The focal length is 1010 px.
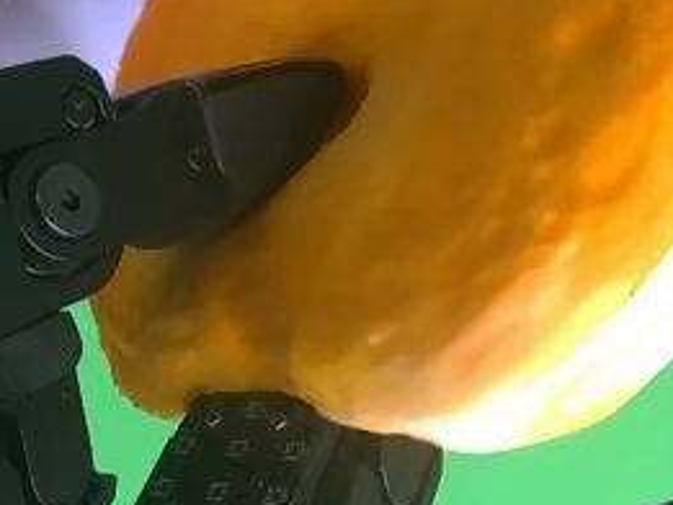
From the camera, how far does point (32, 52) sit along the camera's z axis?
195 millimetres

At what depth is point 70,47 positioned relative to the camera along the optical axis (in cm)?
19.9

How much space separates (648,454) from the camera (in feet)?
1.455

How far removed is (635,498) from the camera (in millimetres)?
487
